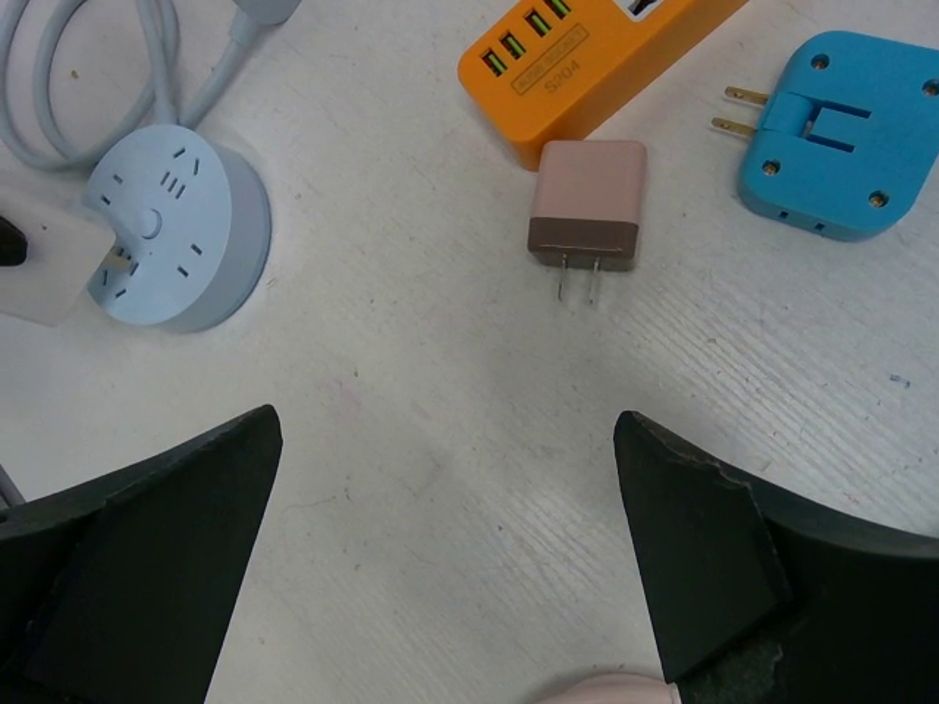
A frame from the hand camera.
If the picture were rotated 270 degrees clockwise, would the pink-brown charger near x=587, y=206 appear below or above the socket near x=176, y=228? above
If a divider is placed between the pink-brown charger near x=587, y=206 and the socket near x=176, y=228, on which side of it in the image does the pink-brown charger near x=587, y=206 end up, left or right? right
